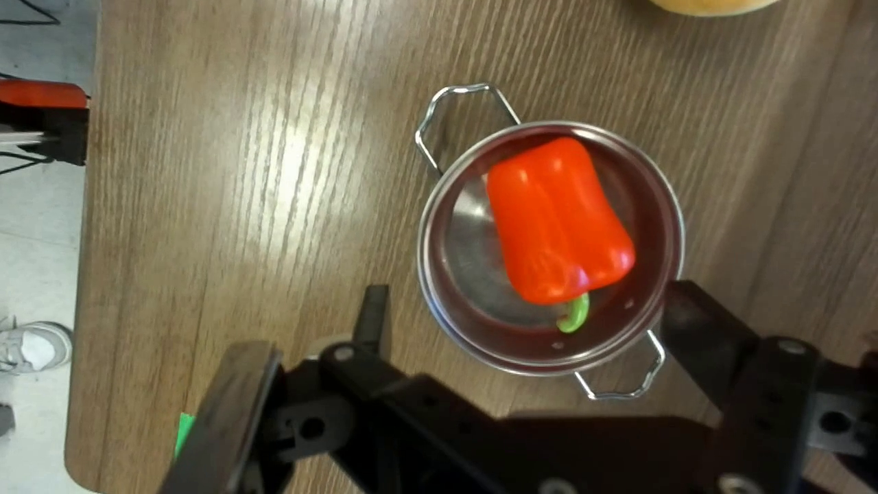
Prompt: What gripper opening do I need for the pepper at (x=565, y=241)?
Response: around 1.7 inches

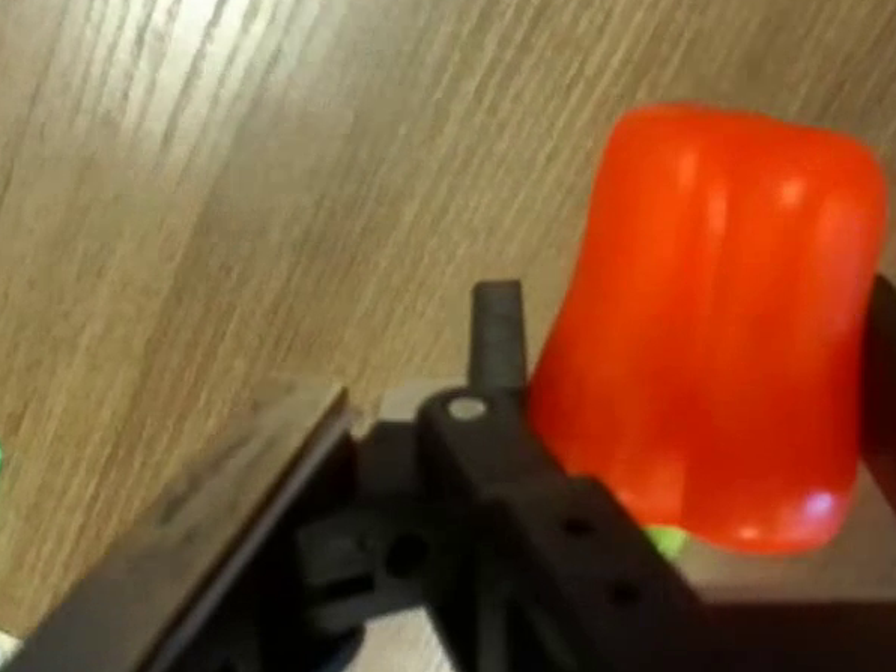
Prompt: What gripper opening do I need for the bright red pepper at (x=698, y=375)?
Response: around 1.6 inches

